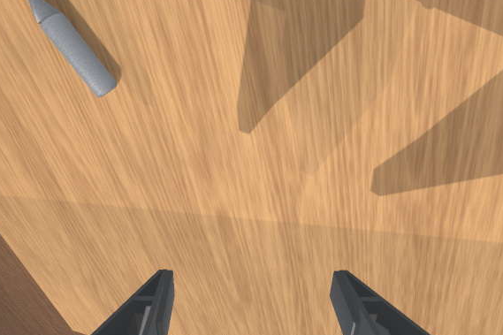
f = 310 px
(1) How far am I from the spot at pixel column 163, row 155, measured at the fingertips?
Solution: It measures 0.076 metres.
(2) Tell me how the hand must move, in its own frame, to be at the drill bit.
Solution: The move is 0.088 metres left, 0.097 metres up and 0.053 metres forward.
(3) find the forward offset of the spot at pixel column 185, row 257 from the fingertips along the approach axis
Solution: Looks like 0.070 metres.
(4) In this picture, the spot at pixel column 185, row 257 is left of the gripper or right?
Solution: Left, no doubt.
(5) Figure out the three-component gripper-frame offset to the spot at pixel column 461, row 118.
Solution: The fingertips need to go 0.070 metres right, 0.063 metres up and 0.011 metres forward.
